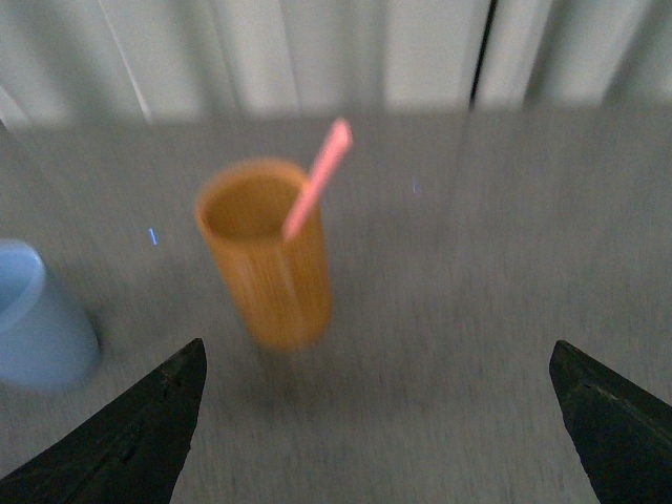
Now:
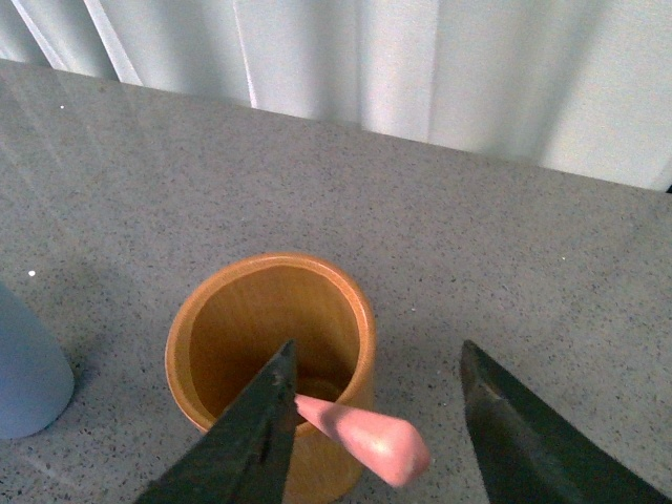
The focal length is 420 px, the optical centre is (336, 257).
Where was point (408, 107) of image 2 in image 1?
[278, 85]
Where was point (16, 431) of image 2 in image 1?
[73, 378]
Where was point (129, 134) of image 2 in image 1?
[41, 165]
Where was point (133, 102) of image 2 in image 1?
[29, 138]
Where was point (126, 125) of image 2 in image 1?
[33, 158]
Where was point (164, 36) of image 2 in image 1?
[44, 72]
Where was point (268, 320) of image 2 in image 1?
[244, 223]
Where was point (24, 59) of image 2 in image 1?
out of view
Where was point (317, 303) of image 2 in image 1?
[273, 200]
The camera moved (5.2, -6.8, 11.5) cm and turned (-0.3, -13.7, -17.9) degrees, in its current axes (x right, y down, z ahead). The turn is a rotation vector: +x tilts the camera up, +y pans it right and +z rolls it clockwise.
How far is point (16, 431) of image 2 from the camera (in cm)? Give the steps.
Same point in image 1: (73, 378)
Lens distortion: small
Corrected for the turn = (73, 378) rotated by (0.3, 13.7, 17.9) degrees = (175, 300)
Parallax in x = 175 - 16 = 159 px
Pixels from centre = 175 - 336 = -161 px
Depth = (focal length * move right - pixels from centre * move ahead) / parallax = (420 * 5.2 - (-161) * 11.5) / 159 = (2184 - (-1851.5)) / 159 = 4035.5 / 159 = 25.4 cm
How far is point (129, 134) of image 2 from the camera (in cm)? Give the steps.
Same point in image 1: (41, 165)
Lens distortion: small
Corrected for the turn = (41, 165) rotated by (0.3, 13.7, 17.9) degrees = (206, 111)
Parallax in x = 206 - 129 = 77 px
Pixels from centre = 206 - 336 = -130 px
Depth = (focal length * move right - pixels from centre * move ahead) / parallax = (420 * 5.2 - (-130) * 11.5) / 77 = (2184 - (-1495)) / 77 = 3679 / 77 = 47.8 cm
